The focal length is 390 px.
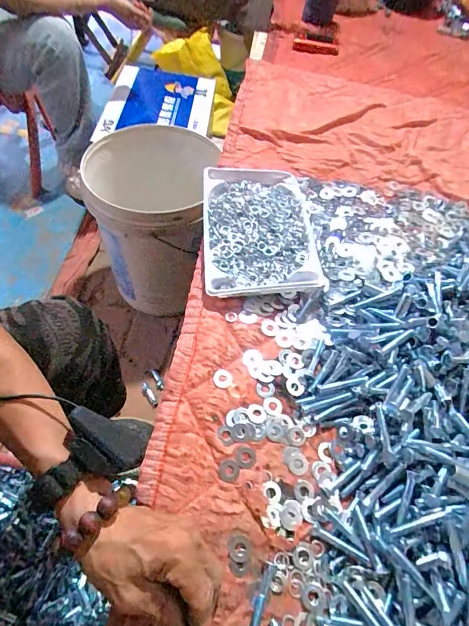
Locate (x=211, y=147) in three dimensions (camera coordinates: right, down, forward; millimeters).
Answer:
(-49, -346, 809)

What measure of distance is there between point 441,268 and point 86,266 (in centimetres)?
87.2

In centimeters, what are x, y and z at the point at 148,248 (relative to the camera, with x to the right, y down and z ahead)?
(-17.2, -13.0, 77.0)

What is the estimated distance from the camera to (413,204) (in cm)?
62.8

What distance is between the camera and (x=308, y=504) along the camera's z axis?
1.279 feet

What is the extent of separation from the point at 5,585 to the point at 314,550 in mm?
580

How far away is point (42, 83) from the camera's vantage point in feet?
3.049

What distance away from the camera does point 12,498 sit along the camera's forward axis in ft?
2.371

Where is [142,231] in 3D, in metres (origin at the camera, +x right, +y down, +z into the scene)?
(-0.175, -0.156, 0.733)

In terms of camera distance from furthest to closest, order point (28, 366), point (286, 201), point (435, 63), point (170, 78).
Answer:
point (170, 78), point (435, 63), point (286, 201), point (28, 366)

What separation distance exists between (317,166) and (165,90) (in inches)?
22.84

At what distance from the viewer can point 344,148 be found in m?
0.678

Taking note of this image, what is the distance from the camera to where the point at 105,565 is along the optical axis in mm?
296

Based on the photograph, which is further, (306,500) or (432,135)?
(432,135)

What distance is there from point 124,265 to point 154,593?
26.39 inches

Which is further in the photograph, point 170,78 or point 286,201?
point 170,78

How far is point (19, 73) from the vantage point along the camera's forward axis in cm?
90.8

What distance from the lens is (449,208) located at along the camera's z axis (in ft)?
2.038

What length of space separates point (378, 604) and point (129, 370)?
723 mm

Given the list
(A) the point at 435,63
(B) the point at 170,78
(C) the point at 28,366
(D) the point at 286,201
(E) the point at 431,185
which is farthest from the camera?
(B) the point at 170,78

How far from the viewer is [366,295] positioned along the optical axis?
19.09 inches

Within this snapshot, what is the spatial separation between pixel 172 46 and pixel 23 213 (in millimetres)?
660

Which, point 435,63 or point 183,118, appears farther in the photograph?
point 183,118
